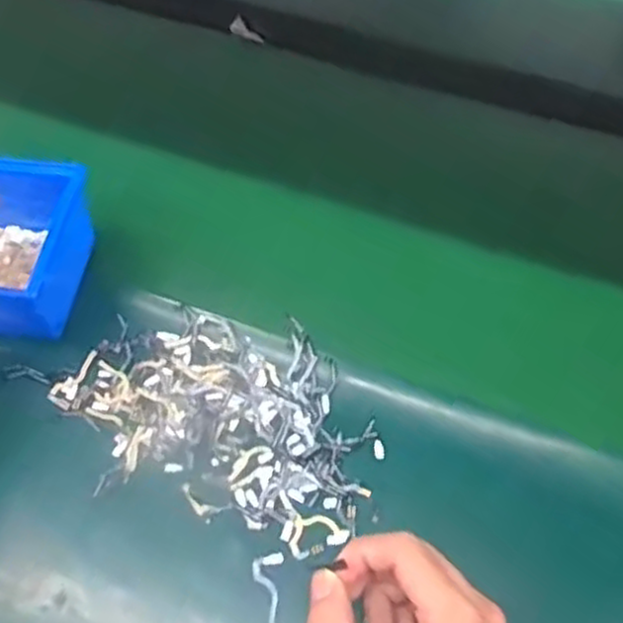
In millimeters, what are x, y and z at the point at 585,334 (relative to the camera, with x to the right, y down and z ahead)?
(201, 17, 541)

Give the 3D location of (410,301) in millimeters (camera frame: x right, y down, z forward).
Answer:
(81, -9, 599)

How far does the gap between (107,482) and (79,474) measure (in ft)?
0.06

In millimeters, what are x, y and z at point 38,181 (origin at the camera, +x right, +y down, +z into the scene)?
(-199, -95, 547)

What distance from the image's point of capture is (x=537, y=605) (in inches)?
17.17

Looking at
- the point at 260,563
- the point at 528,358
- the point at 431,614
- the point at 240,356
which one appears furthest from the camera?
the point at 528,358

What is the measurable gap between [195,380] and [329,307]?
0.520 feet

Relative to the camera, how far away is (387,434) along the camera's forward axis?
47.3cm

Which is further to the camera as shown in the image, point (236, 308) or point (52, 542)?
point (236, 308)

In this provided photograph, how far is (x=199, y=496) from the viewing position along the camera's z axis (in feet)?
1.50

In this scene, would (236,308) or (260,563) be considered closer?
(260,563)

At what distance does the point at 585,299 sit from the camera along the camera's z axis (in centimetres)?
54.5

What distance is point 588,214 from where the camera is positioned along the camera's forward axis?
0.55 metres

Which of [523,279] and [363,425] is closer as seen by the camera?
[363,425]

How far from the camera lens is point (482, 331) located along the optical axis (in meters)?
0.57

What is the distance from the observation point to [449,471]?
0.46m

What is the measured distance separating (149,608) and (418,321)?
11.40 inches

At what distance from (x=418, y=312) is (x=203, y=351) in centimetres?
18.5

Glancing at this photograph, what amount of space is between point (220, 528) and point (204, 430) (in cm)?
6.2

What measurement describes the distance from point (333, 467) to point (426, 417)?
6.7cm

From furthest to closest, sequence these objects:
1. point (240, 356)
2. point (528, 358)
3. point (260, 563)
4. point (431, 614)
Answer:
point (528, 358) > point (240, 356) > point (260, 563) > point (431, 614)

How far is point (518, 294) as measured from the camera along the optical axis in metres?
0.57

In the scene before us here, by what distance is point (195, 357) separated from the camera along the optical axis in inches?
19.74
